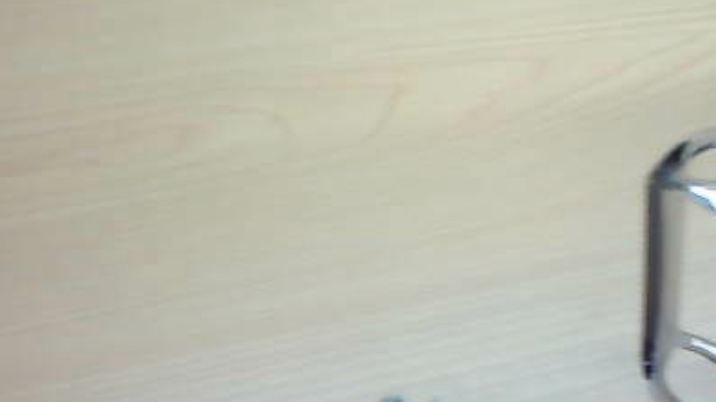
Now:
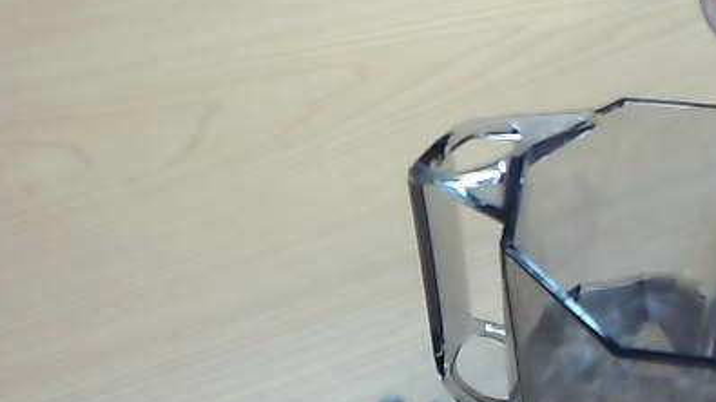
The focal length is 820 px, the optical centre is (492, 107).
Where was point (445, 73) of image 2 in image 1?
[624, 74]
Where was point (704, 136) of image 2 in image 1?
out of view
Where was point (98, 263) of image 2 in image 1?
[296, 230]
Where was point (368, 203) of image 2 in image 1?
[552, 199]
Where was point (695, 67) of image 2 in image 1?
out of view
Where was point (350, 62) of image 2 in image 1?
[529, 56]
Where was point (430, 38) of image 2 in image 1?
[608, 38]
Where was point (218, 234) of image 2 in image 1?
[407, 214]
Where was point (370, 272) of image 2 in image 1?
[556, 269]
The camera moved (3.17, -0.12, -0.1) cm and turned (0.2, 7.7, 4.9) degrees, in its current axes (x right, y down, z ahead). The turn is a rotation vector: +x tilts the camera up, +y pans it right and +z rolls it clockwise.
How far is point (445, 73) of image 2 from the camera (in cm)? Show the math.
In image 1: (624, 74)
Lens distortion: small
Corrected for the turn = (624, 74) rotated by (-0.2, -7.7, -4.9) degrees = (510, 71)
Disparity in x = 510 - 445 = 65 px
Pixels from centre = 510 - 492 = 18 px
Depth = (focal length * move right - pixels from centre * move ahead) / disparity = (820 * 3.17 - 18 * (-0.1)) / 65 = (2599.4 - (-1.8)) / 65 = 2601.2 / 65 = 40.0 cm
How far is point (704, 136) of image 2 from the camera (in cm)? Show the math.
In image 1: out of view, so can't triangulate
Depth ~ 19.6 cm
